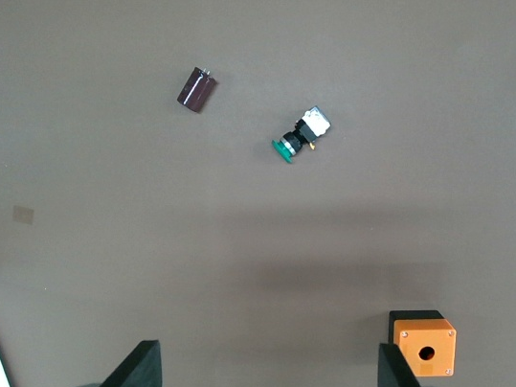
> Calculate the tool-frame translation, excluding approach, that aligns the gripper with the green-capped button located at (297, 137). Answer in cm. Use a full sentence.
The alignment correction needed for the green-capped button located at (297, 137) in the tool frame is 1.4 cm to the right and 12.5 cm up.
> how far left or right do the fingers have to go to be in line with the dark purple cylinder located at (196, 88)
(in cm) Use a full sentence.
The horizontal offset in the image from the tool tip to the dark purple cylinder located at (196, 88) is 11.7 cm to the left.
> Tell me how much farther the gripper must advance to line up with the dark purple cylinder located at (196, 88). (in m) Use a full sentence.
Ignoring sideways offset, the dark purple cylinder located at (196, 88) is ahead of the fingertips along the tool axis by 0.343 m.
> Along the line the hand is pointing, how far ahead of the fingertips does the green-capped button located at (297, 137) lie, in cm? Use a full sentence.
Depth-wise, along the approach, the green-capped button located at (297, 137) lies in front of the fingers by 34.7 cm.
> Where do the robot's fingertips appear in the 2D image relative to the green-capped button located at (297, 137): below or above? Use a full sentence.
In the 2D image, the robot's fingertips are below the green-capped button located at (297, 137).
